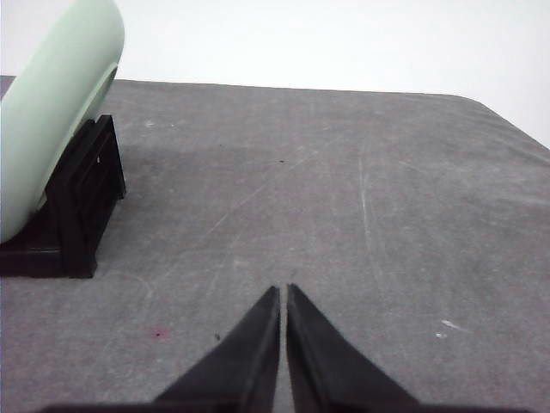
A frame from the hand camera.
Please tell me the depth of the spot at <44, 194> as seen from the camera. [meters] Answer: 0.247
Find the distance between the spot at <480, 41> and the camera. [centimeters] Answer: 67.3
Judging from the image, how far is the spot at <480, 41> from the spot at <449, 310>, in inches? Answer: 22.7
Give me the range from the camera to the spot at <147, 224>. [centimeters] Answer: 33.7
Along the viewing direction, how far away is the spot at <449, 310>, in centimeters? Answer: 27.7
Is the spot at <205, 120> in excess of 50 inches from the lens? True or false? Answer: False.
